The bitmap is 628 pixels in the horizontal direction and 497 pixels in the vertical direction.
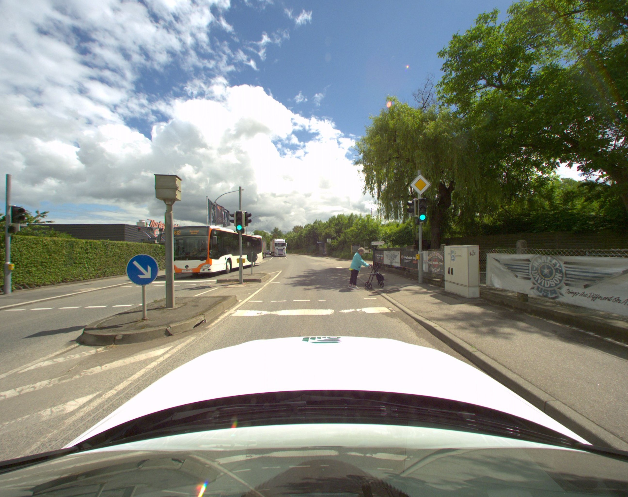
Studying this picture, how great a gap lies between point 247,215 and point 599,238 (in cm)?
1712

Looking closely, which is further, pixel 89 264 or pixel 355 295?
pixel 89 264

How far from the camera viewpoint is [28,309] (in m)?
6.62

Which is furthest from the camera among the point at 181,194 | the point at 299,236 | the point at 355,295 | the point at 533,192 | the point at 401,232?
the point at 299,236

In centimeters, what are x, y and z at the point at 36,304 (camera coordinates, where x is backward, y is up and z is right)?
(-716, -174, -860)

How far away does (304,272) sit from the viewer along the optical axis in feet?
50.2

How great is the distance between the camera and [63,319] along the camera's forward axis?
543 centimetres

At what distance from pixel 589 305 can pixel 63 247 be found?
17.1 metres

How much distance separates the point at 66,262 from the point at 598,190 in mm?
26849

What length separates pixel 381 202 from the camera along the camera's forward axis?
17.3m

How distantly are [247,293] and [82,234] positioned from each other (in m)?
27.8

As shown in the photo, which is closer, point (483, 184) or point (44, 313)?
point (44, 313)

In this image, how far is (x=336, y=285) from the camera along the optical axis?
31.2ft

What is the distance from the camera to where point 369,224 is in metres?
36.8

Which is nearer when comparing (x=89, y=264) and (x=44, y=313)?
(x=44, y=313)

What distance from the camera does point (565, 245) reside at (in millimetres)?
12892

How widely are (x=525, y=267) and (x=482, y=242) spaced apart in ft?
49.0

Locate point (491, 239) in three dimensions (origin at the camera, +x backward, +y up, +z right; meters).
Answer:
(-16.89, 0.55, 12.42)

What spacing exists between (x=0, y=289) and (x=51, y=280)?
171cm

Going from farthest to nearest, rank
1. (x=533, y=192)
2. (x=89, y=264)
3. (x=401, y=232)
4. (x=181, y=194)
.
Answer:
(x=401, y=232) → (x=533, y=192) → (x=89, y=264) → (x=181, y=194)

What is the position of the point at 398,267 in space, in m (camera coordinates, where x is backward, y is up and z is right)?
(-13.51, -1.14, 4.58)

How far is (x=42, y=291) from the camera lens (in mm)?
9104

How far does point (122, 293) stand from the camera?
347 inches
